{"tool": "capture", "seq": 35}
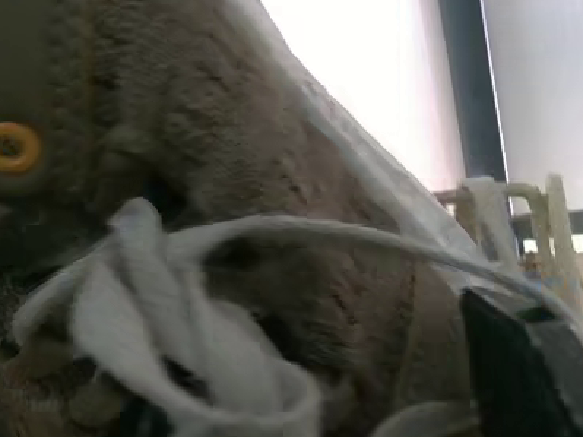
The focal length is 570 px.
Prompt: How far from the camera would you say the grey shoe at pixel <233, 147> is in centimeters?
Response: roughly 9 cm

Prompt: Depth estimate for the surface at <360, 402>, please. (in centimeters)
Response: roughly 10 cm

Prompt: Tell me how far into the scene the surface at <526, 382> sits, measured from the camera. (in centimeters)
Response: roughly 7 cm

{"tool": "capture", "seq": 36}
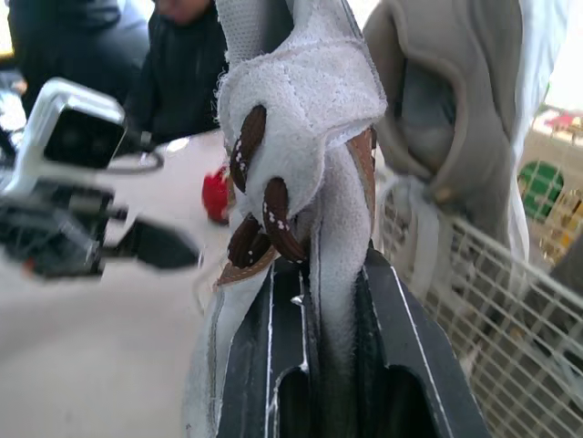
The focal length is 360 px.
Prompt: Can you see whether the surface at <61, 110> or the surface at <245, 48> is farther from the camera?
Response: the surface at <61, 110>

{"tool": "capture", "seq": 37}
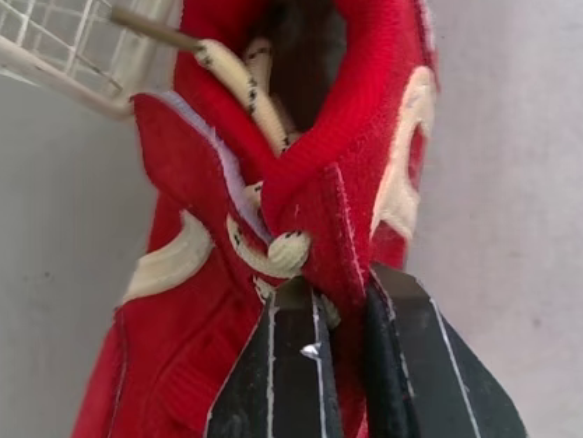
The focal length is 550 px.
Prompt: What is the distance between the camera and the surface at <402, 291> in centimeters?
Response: roughly 8 cm

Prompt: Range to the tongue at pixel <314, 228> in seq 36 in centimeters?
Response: roughly 7 cm

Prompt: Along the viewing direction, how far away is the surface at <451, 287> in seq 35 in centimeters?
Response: roughly 10 cm

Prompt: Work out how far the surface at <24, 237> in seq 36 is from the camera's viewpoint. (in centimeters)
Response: roughly 21 cm

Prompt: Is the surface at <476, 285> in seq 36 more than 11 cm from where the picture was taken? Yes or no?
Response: yes

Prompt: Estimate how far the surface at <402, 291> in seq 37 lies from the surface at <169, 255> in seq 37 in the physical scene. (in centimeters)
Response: roughly 7 cm

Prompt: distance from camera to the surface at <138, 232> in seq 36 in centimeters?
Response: roughly 24 cm

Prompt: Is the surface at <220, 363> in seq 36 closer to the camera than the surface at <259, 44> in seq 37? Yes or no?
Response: yes

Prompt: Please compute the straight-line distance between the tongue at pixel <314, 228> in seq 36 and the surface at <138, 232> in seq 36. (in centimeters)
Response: roughly 20 cm

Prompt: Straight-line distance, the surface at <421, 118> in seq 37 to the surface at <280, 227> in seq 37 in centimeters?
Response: roughly 4 cm

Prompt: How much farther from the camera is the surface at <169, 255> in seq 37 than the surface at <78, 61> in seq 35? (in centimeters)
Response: 4 cm

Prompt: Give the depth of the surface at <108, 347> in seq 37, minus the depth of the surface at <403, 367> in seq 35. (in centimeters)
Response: 3 cm

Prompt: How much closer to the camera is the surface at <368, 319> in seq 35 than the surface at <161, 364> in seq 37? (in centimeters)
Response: 2 cm

